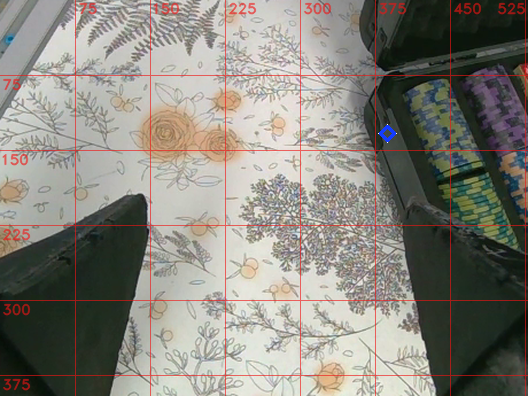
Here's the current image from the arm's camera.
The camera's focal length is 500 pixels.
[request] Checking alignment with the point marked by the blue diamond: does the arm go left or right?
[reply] right
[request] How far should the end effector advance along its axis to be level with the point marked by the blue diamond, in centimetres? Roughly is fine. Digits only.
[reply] 16
